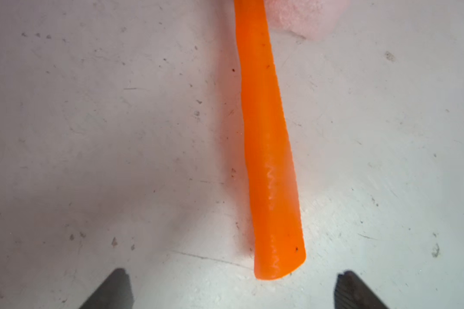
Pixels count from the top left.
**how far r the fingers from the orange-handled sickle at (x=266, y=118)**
about 0.070 metres

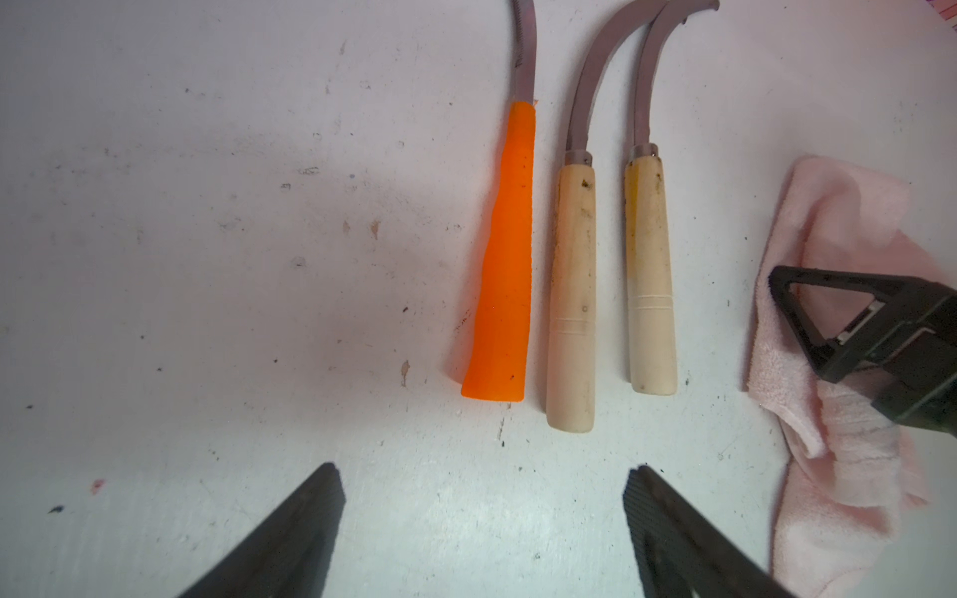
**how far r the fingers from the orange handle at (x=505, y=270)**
about 0.090 metres

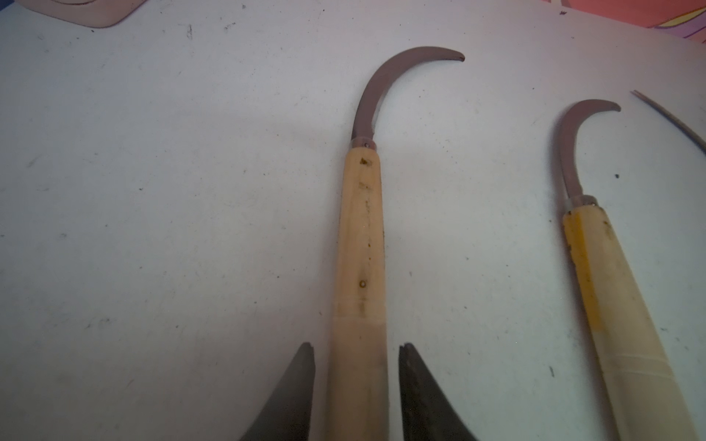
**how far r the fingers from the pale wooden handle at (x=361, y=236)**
about 0.045 metres

